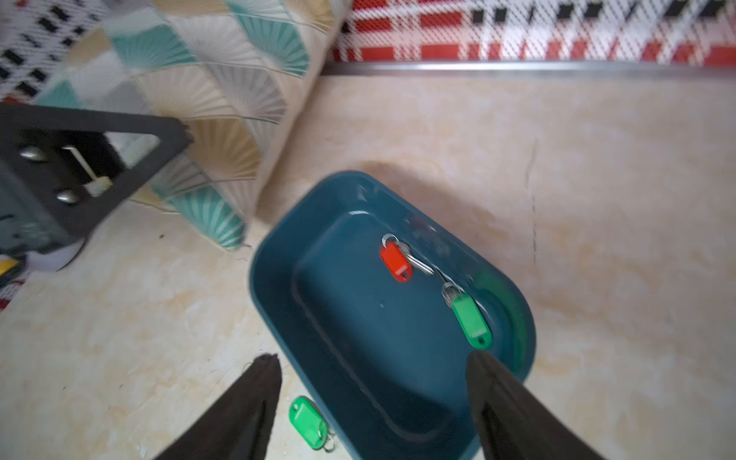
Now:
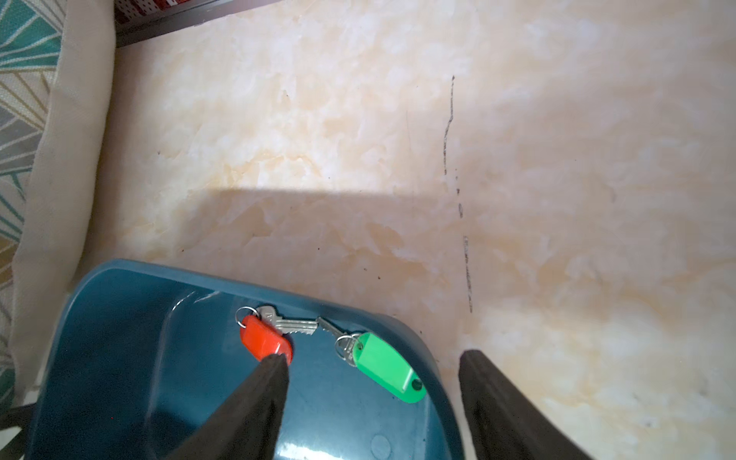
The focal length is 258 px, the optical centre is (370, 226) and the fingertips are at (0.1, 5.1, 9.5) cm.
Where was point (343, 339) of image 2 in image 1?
[450, 287]
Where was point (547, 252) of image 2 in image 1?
[584, 239]
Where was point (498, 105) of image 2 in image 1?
[561, 159]
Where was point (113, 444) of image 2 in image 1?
[272, 280]
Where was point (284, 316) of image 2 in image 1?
[413, 255]
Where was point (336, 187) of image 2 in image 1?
[453, 182]
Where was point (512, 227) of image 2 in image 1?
[565, 222]
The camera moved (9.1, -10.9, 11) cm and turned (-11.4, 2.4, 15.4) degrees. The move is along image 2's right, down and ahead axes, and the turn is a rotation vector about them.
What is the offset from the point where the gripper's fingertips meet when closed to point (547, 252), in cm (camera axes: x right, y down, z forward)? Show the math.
Match in image 1: (584, 239)
Lens distortion: small
With the camera's turn undone = (584, 239) rotated by (11.4, -2.4, -15.4) degrees = (562, 132)
Parallax in y = 132 - 252 = -120 px
Pixels from centre = 132 - 226 = -94 px
Depth = (focal length × move down - pixels from centre × move ahead) / parallax = (258 × (-10.9) - (-94) × 11) / (-120) = (-2812.2 - (-1034)) / (-120) = -1778.2 / (-120) = 14.8 cm
Right of the camera = (x - centre x) × depth / focal length = (547 - 370) × 14.8 / 258 = 10.2 cm
Down from the camera = (y - centre y) × depth / focal length = (252 - 226) × 14.8 / 258 = 1.5 cm
Offset = (right, down, depth) - fingertips = (10.2, 1.5, 14.8) - (0.1, 5.1, 9.5) = (10.1, -3.6, 5.3) cm
Between the fingers? no
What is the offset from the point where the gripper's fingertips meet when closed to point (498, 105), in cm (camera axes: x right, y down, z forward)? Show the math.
Match in image 1: (561, 159)
Lens distortion: small
With the camera's turn undone = (561, 159) rotated by (11.4, -2.4, -15.4) degrees = (529, 52)
Parallax in y = 52 - 105 = -53 px
Pixels from centre = 52 - 226 = -174 px
Depth = (focal length × move down - pixels from centre × move ahead) / parallax = (258 × (-10.9) - (-174) × 11) / (-53) = (-2812.2 - (-1914)) / (-53) = -898.2 / (-53) = 16.9 cm
Right of the camera ≈ 8.4 cm
Down from the camera ≈ -7.4 cm
Offset = (right, down, depth) - fingertips = (8.4, -7.4, 16.9) - (0.1, 5.1, 9.5) = (8.3, -12.5, 7.4) cm
Between the fingers? no
